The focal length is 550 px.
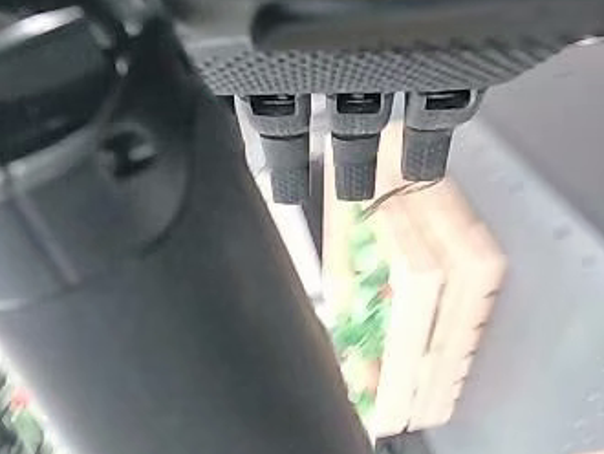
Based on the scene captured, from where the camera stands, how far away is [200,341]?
0.065m

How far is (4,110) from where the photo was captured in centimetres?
5.6

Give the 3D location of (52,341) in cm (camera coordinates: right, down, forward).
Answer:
(-2.9, 1.3, 6.2)

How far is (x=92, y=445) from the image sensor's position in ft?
0.228

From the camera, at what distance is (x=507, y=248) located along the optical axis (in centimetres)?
68.4

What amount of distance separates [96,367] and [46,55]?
34mm

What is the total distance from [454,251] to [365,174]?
54.6 cm

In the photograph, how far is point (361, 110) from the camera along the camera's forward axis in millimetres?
145

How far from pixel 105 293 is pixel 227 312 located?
0.049 ft

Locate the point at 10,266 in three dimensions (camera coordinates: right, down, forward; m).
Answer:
(-0.031, 0.004, 0.058)

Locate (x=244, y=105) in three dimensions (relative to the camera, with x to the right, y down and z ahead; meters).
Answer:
(-0.014, -0.029, 0.132)

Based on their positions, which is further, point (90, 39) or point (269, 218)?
point (269, 218)

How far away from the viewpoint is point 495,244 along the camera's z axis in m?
0.708

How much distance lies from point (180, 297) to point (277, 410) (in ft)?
0.074

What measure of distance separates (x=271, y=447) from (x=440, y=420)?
912 millimetres

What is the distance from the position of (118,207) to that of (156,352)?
0.059 feet

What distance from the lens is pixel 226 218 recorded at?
0.219 feet

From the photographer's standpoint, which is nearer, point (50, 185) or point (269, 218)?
point (50, 185)

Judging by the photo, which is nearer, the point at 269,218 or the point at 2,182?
the point at 2,182

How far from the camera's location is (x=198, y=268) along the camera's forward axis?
2.52 inches

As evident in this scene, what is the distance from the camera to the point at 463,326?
755mm
